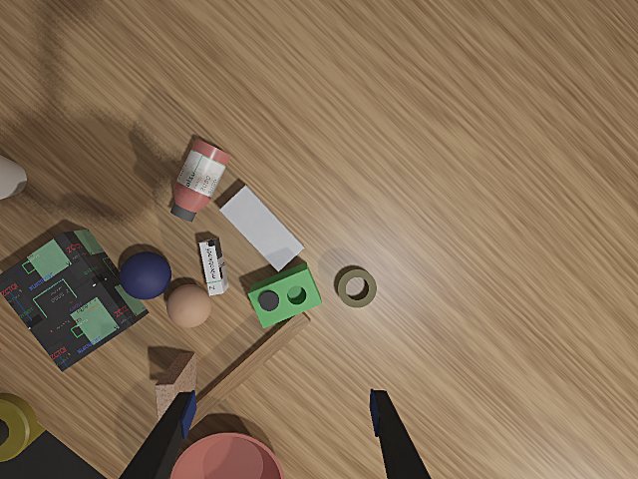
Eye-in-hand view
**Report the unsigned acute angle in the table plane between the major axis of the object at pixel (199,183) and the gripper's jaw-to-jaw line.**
Approximately 64°

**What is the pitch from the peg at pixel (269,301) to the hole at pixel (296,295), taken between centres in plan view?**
Approximately 35 mm

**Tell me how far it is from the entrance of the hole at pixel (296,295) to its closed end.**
Approximately 23 mm

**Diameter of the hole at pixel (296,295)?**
Approximately 24 mm

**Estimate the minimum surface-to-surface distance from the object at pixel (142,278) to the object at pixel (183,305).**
Approximately 8 mm

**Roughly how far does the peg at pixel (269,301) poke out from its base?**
Approximately 8 mm

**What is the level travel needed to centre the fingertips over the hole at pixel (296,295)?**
Approximately 38 mm

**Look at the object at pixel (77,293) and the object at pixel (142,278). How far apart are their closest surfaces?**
Approximately 8 mm

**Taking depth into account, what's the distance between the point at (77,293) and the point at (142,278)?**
Approximately 80 mm

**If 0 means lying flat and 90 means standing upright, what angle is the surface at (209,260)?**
Approximately 0°

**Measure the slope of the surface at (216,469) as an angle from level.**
Approximately 0°

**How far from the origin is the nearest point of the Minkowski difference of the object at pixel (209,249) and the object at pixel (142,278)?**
Approximately 46 mm

